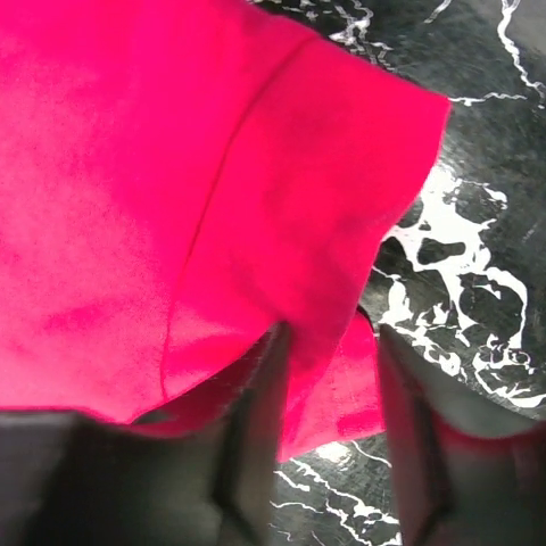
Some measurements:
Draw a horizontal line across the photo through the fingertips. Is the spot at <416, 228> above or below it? In the photo, the spot at <416, 228> is above the fingertips.
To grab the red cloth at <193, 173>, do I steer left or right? The answer is left.
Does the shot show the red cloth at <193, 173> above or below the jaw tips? The red cloth at <193, 173> appears above the jaw tips in the shot.
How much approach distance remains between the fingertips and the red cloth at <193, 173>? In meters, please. That'd be 0.030 meters.
